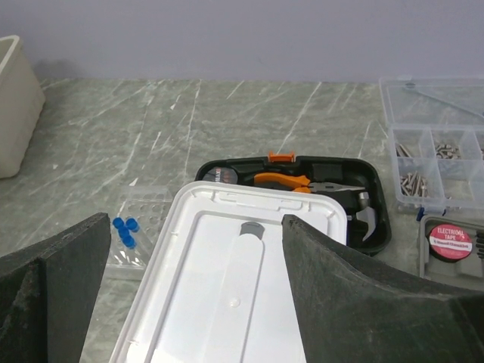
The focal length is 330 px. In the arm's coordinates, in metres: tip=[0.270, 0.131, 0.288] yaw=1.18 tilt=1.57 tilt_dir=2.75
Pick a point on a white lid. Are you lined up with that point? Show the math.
White lid: pixel (213, 315)
Where the gripper would land if lowered vertically: (251, 350)
Error right in the image ~ -0.038 m
Error up in the image ~ 0.036 m
Image right, in the arm's axes = (cos(yaw), sin(yaw)) = (cos(1.18), sin(1.18)) = (0.381, 0.925)
Image up, in the arm's axes = (-sin(yaw), cos(yaw)) = (-0.925, 0.381)
Move = error right * image right + error up * image up = -0.038 * (0.381, 0.925) + 0.036 * (-0.925, 0.381) = (-0.048, -0.021) m
Goal = tip + move = (0.270, 0.131) + (-0.048, -0.021) = (0.222, 0.110) m
Distance to move = sqrt((-0.048)**2 + (-0.021)**2) = 0.052 m
Lined up (within 0.02 m)? 0.052 >= 0.02, so no
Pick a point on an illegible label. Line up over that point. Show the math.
Illegible label: pixel (449, 240)
Where the gripper would land if lowered vertically: (251, 350)
Error right in the image ~ 0.238 m
Error up in the image ~ 0.108 m
Image right, in the arm's axes = (cos(yaw), sin(yaw)) = (cos(1.18), sin(1.18)) = (0.381, 0.925)
Image up, in the arm's axes = (-sin(yaw), cos(yaw)) = (-0.925, 0.381)
Move = error right * image right + error up * image up = 0.238 * (0.381, 0.925) + 0.108 * (-0.925, 0.381) = (-0.009, 0.261) m
Goal = tip + move = (0.270, 0.131) + (-0.009, 0.261) = (0.261, 0.392) m
Distance to move = sqrt((-0.009)**2 + 0.261**2) = 0.261 m
Lined up to begin with (within 0.02 m)? 0.261 >= 0.02, so no
